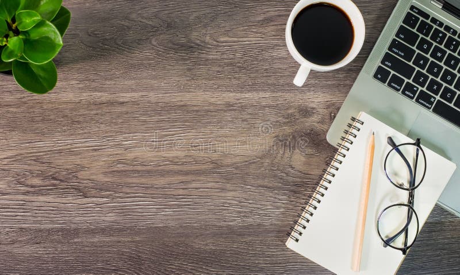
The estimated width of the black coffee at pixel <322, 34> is 7.2 centimetres.
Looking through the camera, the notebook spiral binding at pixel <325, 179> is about 66.5 centimetres away.
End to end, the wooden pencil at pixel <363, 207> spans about 16.8 centimetres.
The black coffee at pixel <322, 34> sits 65.3 centimetres from the camera.
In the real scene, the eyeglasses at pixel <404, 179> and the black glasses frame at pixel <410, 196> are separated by 2.1 centimetres, point to point.
